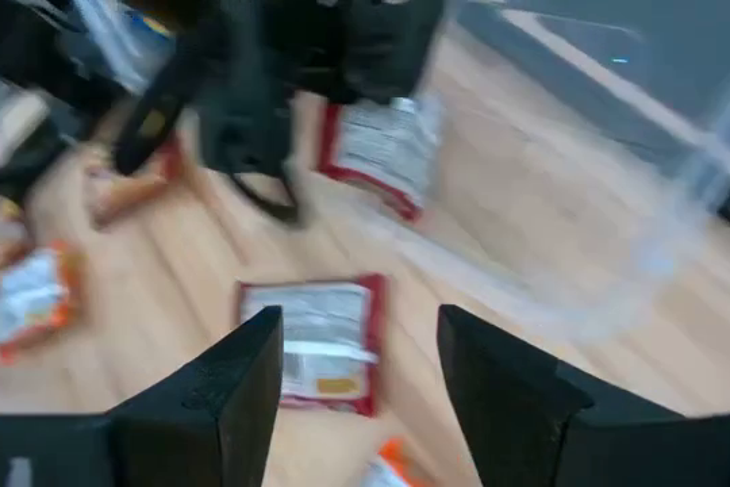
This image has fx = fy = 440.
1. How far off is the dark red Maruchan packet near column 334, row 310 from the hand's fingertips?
About 26.7 centimeters.
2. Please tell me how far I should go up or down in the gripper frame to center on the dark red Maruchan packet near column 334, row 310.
12.6 centimeters down.
